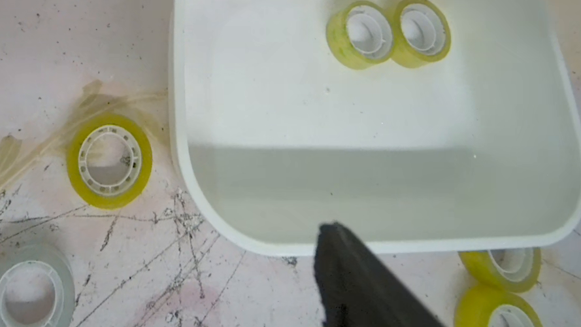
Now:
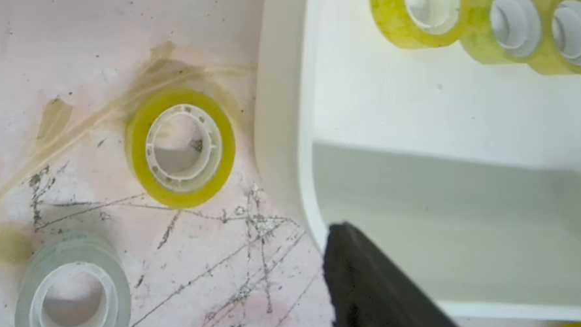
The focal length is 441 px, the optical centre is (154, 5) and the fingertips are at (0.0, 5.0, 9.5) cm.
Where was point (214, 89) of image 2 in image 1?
[136, 113]
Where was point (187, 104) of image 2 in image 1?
[111, 126]
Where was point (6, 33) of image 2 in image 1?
out of view
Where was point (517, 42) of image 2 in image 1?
[377, 46]
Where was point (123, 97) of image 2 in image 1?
[63, 128]
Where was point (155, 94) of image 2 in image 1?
[88, 122]
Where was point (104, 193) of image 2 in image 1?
[52, 208]
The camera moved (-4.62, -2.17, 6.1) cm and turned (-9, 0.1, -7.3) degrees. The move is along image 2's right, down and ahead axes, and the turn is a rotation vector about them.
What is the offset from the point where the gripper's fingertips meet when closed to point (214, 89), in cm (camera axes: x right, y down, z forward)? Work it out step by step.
Same point in image 1: (136, 113)
Lens distortion: small
Corrected for the turn = (136, 113) rotated by (9, -0.1, 7.3) degrees = (127, 39)
Disparity in x = 127 - 214 = -87 px
Pixels from centre = 127 - 154 = -27 px
Depth = (focal length × move right - pixels from centre × move ahead) / disparity = (441 × (-4.62) - (-27) × 6.1) / (-87) = (-2037.42 - (-164.7)) / (-87) = -1872.72 / (-87) = 21.5 cm
Right of the camera ≈ 2.9 cm
Down from the camera ≈ 3.8 cm
Offset = (right, down, depth) - fingertips = (2.9, 3.8, 21.5) - (0.0, 5.0, 9.5) = (2.9, -1.2, 12.0) cm
Between the fingers? no
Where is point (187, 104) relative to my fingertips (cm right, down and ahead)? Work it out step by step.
Same point in image 1: (111, 126)
Lens distortion: small
Corrected for the turn = (111, 126) rotated by (9, -0.1, 7.3) degrees = (101, 48)
Disparity in x = 101 - 187 = -86 px
Pixels from centre = 101 - 154 = -53 px
Depth = (focal length × move right - pixels from centre × move ahead) / disparity = (441 × (-4.62) - (-53) × 6.1) / (-86) = (-2037.42 - (-323.3)) / (-86) = -1714.12 / (-86) = 19.9 cm
Right of the camera ≈ 1.5 cm
Down from the camera ≈ 4.2 cm
Offset = (right, down, depth) - fingertips = (1.5, 4.2, 19.9) - (0.0, 5.0, 9.5) = (1.5, -0.8, 10.4) cm
Between the fingers? no
